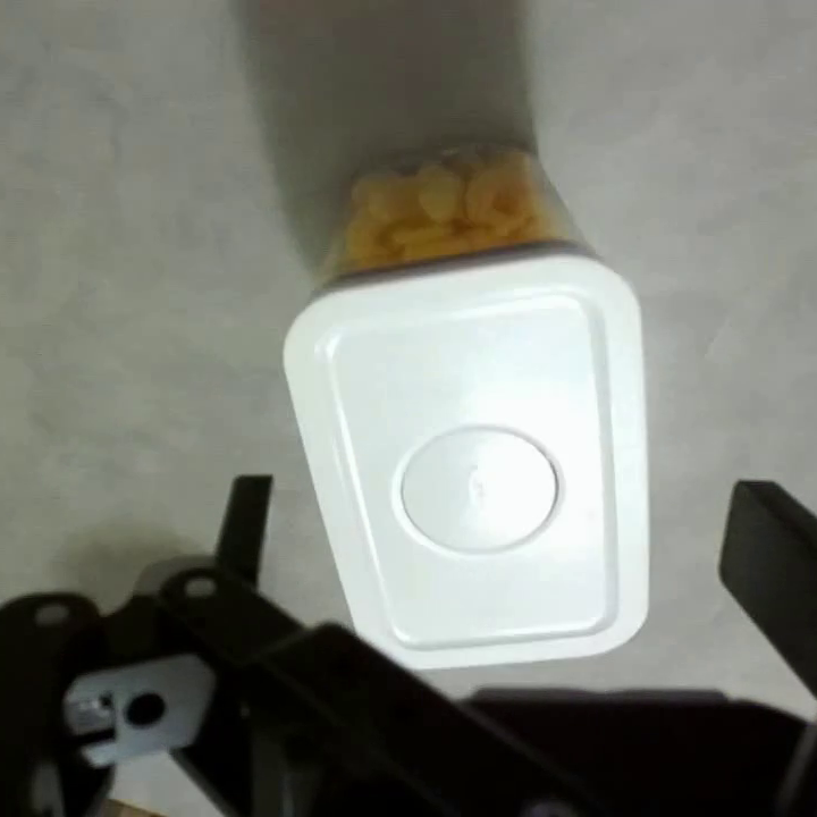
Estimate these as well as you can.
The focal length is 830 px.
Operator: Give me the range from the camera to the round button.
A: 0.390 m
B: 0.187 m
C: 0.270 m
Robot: C: 0.270 m
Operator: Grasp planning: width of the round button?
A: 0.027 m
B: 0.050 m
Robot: B: 0.050 m
